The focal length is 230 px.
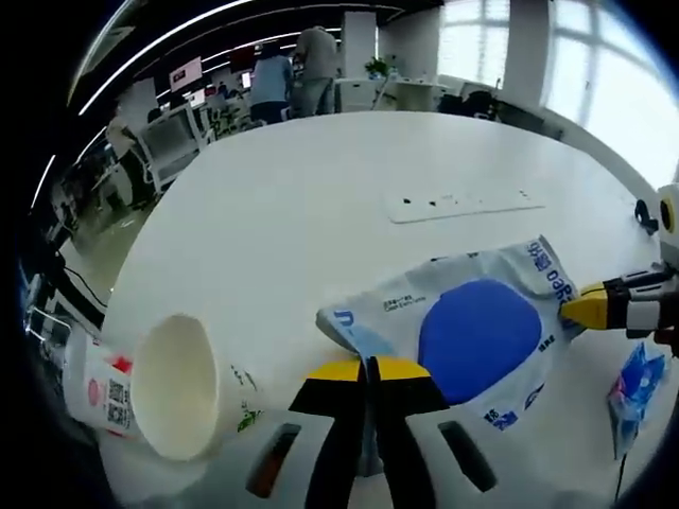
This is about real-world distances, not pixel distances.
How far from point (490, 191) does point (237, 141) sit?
2.177 ft

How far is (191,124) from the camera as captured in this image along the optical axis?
94.0 cm

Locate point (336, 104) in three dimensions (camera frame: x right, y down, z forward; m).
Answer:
(-0.286, -1.877, 2.199)

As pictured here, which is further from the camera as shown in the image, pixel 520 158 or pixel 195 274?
pixel 520 158

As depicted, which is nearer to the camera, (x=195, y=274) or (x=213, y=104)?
(x=195, y=274)

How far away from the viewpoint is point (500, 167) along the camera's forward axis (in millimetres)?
374

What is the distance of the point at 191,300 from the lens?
0.184 m

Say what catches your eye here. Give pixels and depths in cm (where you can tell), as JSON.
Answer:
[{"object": "paper cup", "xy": [180, 387]}, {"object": "white bench", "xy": [318, 202], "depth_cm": 28.0}, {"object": "small bottle", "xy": [90, 387]}, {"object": "blue-and-white packet", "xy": [472, 329], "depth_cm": 13.2}]

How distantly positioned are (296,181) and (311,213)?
9.3 centimetres

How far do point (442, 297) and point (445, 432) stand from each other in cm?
10.2

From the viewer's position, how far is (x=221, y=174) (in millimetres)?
373

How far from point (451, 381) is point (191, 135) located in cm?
177.7

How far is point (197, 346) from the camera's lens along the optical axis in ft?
0.257

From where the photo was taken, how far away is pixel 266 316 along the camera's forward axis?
176 mm

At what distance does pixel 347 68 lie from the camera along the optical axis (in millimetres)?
3632

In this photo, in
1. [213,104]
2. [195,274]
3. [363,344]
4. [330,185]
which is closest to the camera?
[363,344]

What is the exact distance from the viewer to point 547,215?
0.271 m

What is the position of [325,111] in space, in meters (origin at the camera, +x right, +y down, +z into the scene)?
(-0.382, -1.607, 2.004)
